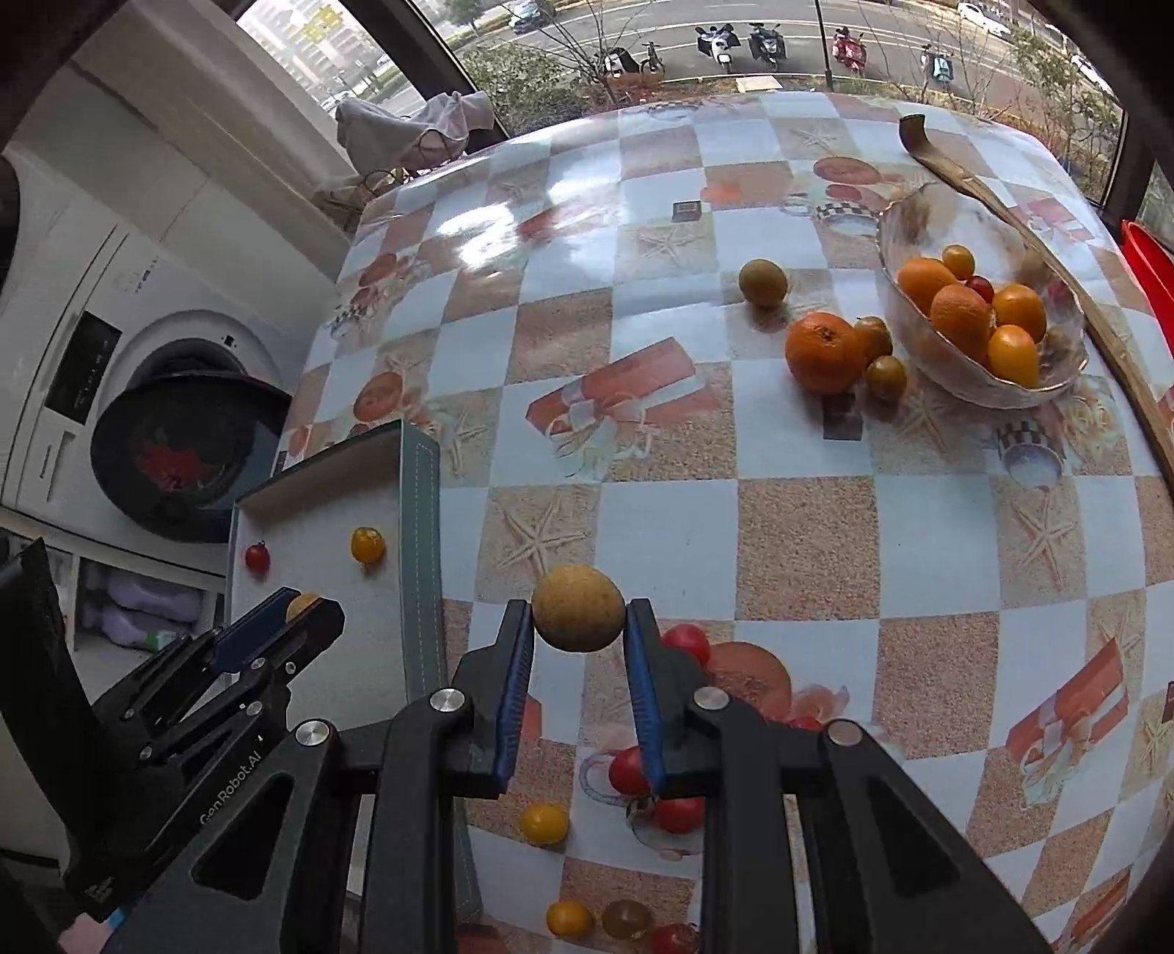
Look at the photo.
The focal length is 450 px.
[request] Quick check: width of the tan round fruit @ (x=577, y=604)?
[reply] I'd say 2.4 centimeters.
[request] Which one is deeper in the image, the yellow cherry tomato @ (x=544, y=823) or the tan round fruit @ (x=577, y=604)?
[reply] My answer is the yellow cherry tomato.
